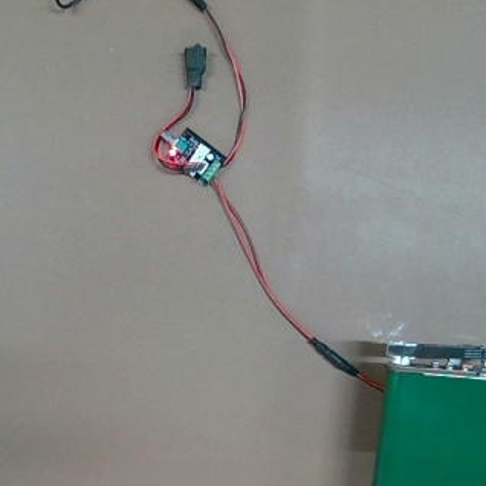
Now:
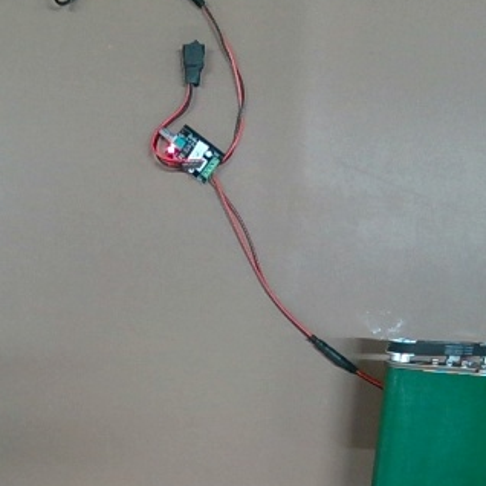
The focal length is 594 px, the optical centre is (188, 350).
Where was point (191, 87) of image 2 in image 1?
[193, 91]
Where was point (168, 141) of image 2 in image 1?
[170, 144]
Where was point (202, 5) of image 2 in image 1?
[204, 8]
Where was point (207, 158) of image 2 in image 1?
[208, 161]
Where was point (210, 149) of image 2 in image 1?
[211, 152]
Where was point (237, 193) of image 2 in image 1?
[238, 196]
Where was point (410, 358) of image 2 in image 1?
[411, 361]
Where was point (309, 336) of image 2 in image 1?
[310, 339]
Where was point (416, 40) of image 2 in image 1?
[417, 44]
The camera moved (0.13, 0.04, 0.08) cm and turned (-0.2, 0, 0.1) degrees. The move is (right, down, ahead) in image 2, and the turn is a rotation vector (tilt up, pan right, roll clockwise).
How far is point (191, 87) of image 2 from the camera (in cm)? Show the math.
Match in image 1: (193, 91)
Lens distortion: small
Without the rotation = (193, 91) rotated by (0.2, 0, -0.1) degrees = (193, 89)
Shift in x = 193 − 191 = 2 px, too small to triangulate
Depth by eye ≈ 57.1 cm
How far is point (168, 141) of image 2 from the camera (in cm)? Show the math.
Match in image 1: (170, 144)
Lens distortion: small
Without the rotation = (170, 144) rotated by (0.2, 0, -0.1) degrees = (170, 142)
Shift in x = 170 − 168 = 2 px, too small to triangulate
Depth by eye ≈ 57.1 cm
